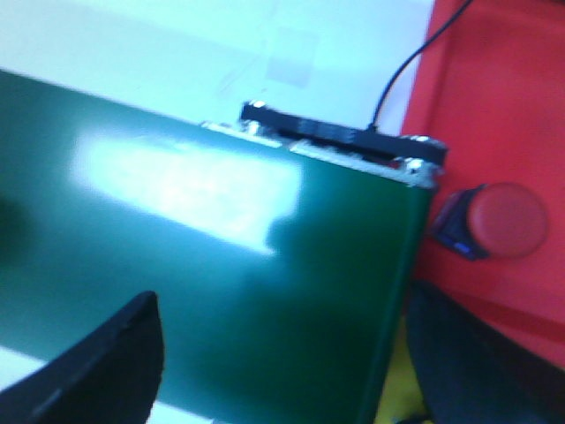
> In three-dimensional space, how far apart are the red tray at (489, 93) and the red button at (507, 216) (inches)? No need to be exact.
Estimated: 5 inches.
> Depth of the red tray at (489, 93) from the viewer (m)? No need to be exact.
Roughly 0.30 metres.
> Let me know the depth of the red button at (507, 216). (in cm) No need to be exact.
Close to 22 centimetres.
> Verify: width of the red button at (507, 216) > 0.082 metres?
No
